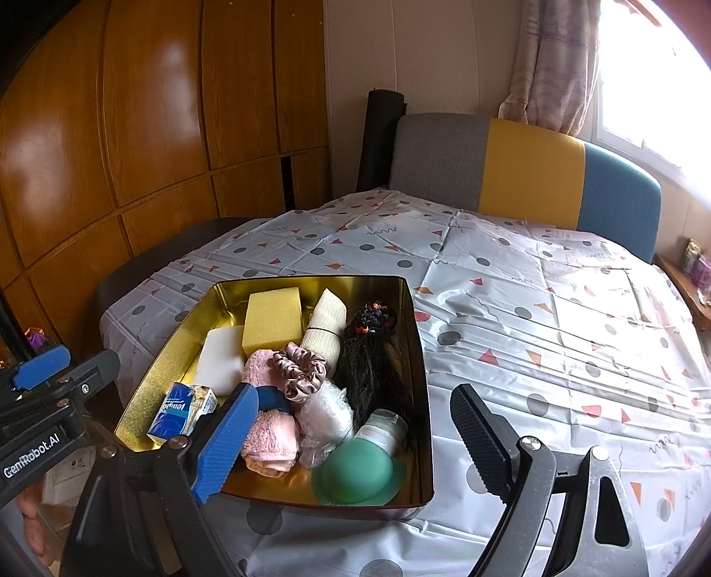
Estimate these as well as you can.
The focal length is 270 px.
Measure the gold tin tray @ 156,377 to the blue tissue pack @ 180,409, straight line. [centimetres] -> 5.4
Measure the pink towel @ 271,437 to the yellow sponge @ 272,320, straight line. [centimetres] -> 15.1
Measure the patterned plastic cloth @ 533,311 to the black wig @ 373,369, straight line. [centimetres] -> 29.9
Measure the spot at 165,431 to the spot at 386,412, straight line. [centimetres] -> 20.4
Measure the spot at 241,348 to the spot at 425,361, straight line. [centimetres] -> 21.2
